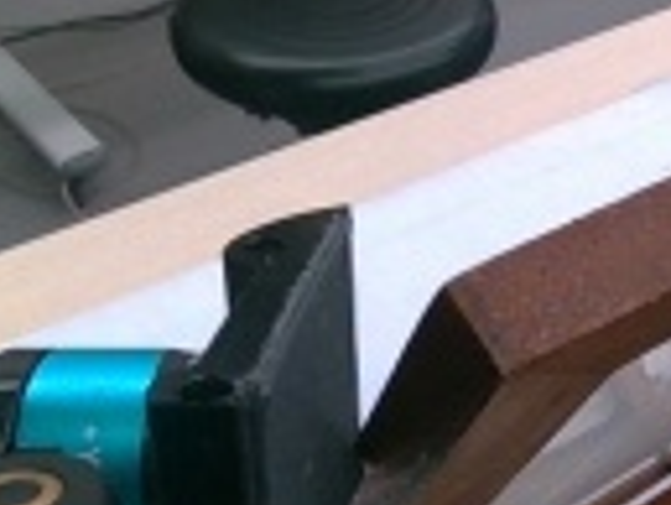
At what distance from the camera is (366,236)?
45.6 centimetres

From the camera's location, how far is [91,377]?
8.7 cm

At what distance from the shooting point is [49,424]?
0.278 feet

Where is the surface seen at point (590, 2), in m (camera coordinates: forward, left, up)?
(2.048, -0.472, 0.459)

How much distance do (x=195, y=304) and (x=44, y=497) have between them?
0.36 metres

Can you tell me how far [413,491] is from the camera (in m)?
0.10

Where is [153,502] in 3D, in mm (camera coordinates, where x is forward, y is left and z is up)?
(84, 13, -18)

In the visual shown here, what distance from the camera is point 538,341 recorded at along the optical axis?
3.30 inches

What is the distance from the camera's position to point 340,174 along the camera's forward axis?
20.18 inches

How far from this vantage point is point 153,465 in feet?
0.27

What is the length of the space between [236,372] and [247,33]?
1014 millimetres

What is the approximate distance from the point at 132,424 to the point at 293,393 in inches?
0.47

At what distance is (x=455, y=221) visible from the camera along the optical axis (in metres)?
0.46

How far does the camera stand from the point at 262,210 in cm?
49.3

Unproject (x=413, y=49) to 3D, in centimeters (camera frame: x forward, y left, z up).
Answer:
(104.7, -7.5, 18.6)
